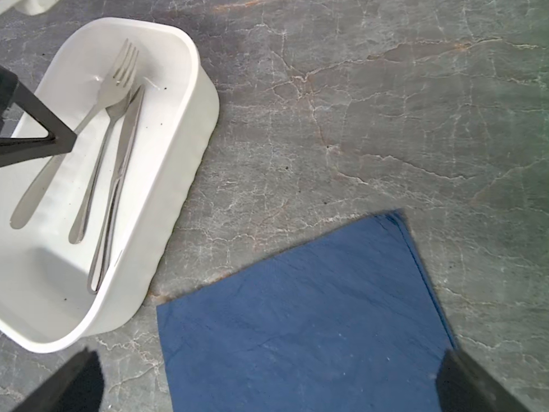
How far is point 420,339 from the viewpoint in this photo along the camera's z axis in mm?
251

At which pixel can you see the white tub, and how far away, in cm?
(190,147), 30.3 cm

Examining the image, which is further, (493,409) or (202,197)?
(202,197)

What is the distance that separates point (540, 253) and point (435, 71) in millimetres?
138

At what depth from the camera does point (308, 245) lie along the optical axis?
0.29 meters

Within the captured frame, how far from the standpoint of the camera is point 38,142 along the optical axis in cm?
27.6

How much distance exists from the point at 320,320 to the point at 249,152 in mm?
137

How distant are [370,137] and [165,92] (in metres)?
0.21

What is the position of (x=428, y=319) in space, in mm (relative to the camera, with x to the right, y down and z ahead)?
(97, 65, 252)

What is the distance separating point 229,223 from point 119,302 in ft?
0.32

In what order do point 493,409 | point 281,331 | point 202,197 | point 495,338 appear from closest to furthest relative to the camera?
point 493,409, point 495,338, point 281,331, point 202,197

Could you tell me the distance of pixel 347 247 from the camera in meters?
0.28

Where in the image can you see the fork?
(115, 81)

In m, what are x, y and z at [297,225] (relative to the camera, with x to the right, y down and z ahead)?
(0.017, 0.012, 0.295)

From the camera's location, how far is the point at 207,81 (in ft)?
0.98

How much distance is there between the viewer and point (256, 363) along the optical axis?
28.0 cm

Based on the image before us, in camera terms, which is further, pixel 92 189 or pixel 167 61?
pixel 92 189

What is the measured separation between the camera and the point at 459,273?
254 millimetres

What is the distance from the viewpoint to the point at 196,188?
1.086 ft
